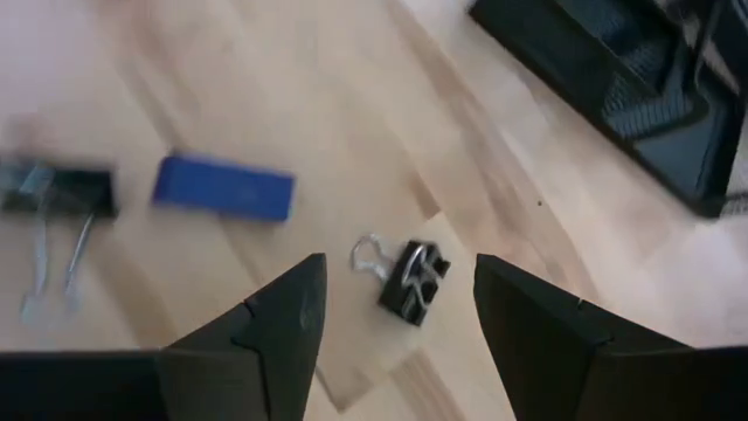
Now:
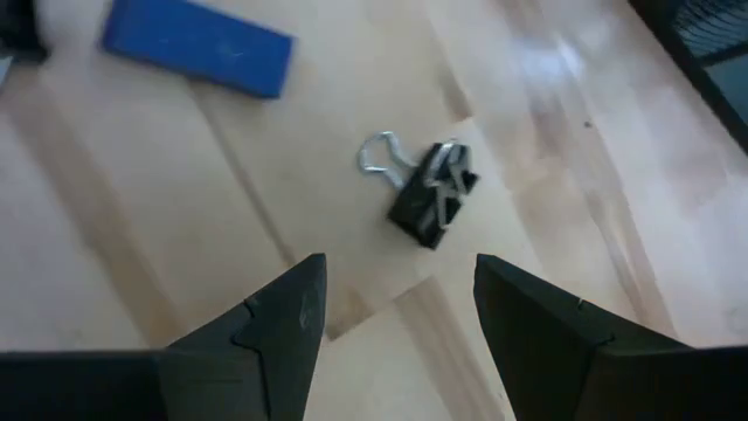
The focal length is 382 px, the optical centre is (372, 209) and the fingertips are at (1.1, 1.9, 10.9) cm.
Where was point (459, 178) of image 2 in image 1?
[431, 269]
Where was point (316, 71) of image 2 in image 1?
[313, 197]
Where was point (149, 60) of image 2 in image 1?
[189, 209]
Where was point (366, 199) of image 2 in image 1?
[359, 290]
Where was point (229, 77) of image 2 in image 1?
[248, 212]
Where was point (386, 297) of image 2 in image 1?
[383, 371]
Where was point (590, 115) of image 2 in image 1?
[541, 194]
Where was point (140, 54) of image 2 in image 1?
[183, 206]
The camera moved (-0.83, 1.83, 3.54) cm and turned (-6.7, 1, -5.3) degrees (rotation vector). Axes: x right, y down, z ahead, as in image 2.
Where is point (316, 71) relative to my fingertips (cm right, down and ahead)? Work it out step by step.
In image 1: (313, 197)
Lens distortion: small
With the camera's turn undone = (313, 197) rotated by (6.7, -1, 5.3) degrees = (309, 146)
Shift in y = 146 - 71 = 75 px
Pixels from centre = 146 - 209 = -63 px
Depth = (focal length × move down - pixels from centre × move ahead) / shift = (382 × 1.83 - (-63) × 3.54) / 75 = (699.06 - (-223.02)) / 75 = 922.08 / 75 = 12.3 cm
Right of the camera = (x - centre x) × depth / focal length = (316 - 372) × 12.3 / 382 = -1.8 cm
Down from the camera = (y - centre y) × depth / focal length = (71 - 209) × 12.3 / 382 = -4.4 cm
From the fingertips = (right, down, depth) - fingertips = (-1.8, -4.4, 12.3) - (1.1, 1.9, 10.9) = (-2.9, -6.3, 1.4) cm
Between the fingers? no
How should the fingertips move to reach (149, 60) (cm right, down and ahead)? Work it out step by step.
In image 1: (189, 209)
Lens distortion: small
With the camera's turn undone = (189, 209) rotated by (6.7, -1, 5.3) degrees = (182, 146)
Shift in y = 146 - 60 = 86 px
Pixels from centre = 146 - 209 = -63 px
Depth = (focal length × move down - pixels from centre × move ahead) / shift = (382 × 1.83 - (-63) × 3.54) / 86 = (699.06 - (-223.02)) / 86 = 922.08 / 86 = 10.7 cm
Right of the camera = (x - centre x) × depth / focal length = (149 - 372) × 10.7 / 382 = -6.2 cm
Down from the camera = (y - centre y) × depth / focal length = (60 - 209) × 10.7 / 382 = -4.2 cm
From the fingertips = (right, down, depth) - fingertips = (-6.2, -4.2, 10.7) - (1.1, 1.9, 10.9) = (-7.3, -6.1, -0.2) cm
Between the fingers? no
